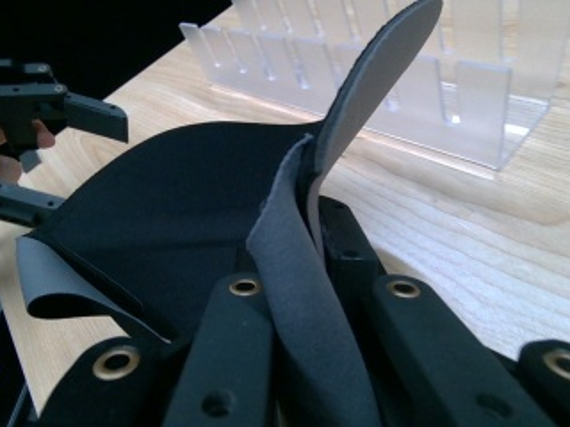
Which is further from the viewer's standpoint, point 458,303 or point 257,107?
point 257,107

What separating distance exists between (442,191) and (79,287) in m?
0.195

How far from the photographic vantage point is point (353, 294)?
80mm

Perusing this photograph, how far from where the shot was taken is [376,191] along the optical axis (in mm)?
242

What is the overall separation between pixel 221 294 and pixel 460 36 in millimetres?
248

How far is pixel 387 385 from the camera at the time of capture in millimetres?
66

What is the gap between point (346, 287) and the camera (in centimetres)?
8.0

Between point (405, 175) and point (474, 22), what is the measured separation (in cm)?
9.9

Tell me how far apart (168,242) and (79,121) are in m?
0.093

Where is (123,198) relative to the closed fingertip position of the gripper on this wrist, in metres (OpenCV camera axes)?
(-0.088, -0.014, 0.083)

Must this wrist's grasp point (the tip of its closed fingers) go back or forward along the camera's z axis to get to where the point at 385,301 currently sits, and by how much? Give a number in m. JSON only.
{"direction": "back", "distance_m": 0.041}

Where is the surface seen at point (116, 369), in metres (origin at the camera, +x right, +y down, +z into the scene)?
(-0.027, 0.025, 0.061)

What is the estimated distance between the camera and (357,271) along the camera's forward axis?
0.079m

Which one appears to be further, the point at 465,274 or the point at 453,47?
the point at 453,47

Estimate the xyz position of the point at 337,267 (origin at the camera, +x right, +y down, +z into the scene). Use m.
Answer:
(0.011, 0.011, 0.080)

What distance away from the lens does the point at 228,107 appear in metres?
0.358

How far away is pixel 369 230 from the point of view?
0.225m

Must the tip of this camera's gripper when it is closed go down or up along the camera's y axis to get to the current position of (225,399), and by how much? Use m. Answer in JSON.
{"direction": "down", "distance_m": 0.018}

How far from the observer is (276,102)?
335 mm

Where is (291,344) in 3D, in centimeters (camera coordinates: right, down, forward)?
(0.1, 2.2, 6.4)

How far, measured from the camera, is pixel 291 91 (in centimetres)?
30.9

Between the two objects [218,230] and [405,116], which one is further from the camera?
[405,116]

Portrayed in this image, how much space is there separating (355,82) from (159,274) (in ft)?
0.439

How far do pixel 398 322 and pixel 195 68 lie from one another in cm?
43.1

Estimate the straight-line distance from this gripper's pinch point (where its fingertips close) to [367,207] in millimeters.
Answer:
131

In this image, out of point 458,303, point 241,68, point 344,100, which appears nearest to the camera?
point 344,100

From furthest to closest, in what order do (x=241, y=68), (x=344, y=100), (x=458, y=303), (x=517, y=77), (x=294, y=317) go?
1. (x=241, y=68)
2. (x=517, y=77)
3. (x=458, y=303)
4. (x=344, y=100)
5. (x=294, y=317)
